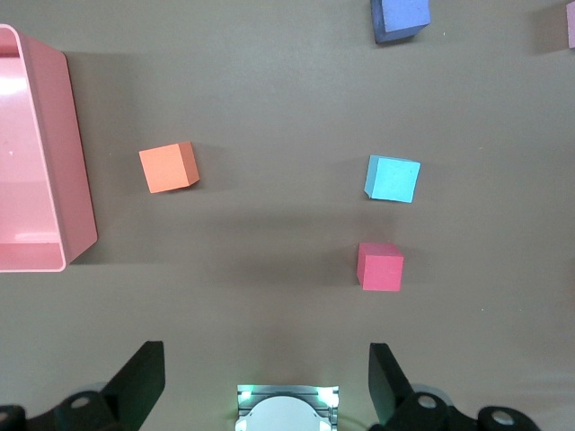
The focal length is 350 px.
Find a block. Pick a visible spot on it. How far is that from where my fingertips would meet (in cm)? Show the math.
Where the fingertips would meet: pixel (268, 350), depth ≈ 16.4 cm
Block: pixel (171, 170), depth ≈ 49.9 cm
Forward = object depth - fingertip depth = 49.9 - 16.4 = 33.5 cm
Right of the fingertips ≈ -16.1 cm
Down from the fingertips ≈ -13.3 cm
Total distance = sqrt(forward^2 + right^2 + down^2) = sqrt(33.5^2 + (-16.1)^2 + (-13.3)^2) = 39.5 cm
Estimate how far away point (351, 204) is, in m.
0.569
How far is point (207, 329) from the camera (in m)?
0.633
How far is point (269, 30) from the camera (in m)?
0.502
